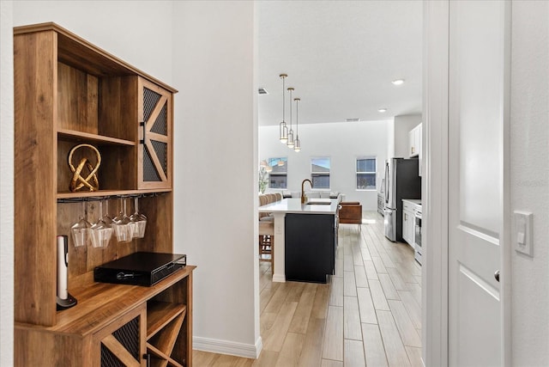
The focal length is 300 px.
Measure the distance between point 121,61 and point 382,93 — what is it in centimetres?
515

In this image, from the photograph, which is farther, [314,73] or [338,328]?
[314,73]

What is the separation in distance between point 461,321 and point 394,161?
4.63 metres

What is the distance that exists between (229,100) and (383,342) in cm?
212

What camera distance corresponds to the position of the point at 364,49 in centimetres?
372

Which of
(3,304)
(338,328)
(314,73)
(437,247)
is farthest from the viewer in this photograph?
(314,73)

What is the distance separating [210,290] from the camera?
2178 millimetres

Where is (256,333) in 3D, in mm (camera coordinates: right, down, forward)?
(-129, 1050, 2125)

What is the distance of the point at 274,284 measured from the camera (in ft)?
11.9

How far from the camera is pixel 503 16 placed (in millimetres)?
899

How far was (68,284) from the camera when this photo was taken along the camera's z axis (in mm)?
1391

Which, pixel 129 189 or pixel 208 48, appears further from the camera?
pixel 208 48

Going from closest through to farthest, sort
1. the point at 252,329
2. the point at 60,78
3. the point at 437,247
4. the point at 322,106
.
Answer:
the point at 60,78 → the point at 437,247 → the point at 252,329 → the point at 322,106

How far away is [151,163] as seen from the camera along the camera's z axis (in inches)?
64.6

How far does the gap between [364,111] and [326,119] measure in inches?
50.0

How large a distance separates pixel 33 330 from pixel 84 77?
1.13 meters

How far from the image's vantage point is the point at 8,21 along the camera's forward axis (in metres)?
0.66

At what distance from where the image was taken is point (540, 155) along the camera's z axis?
764 millimetres

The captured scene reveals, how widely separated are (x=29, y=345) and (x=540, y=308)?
5.15ft

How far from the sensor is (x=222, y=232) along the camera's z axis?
7.05ft

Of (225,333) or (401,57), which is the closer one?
(225,333)

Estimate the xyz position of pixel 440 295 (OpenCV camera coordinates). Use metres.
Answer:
(0.94, 0.63, 1.73)

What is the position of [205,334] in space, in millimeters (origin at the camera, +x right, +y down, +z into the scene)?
(-499, 1090, 2193)
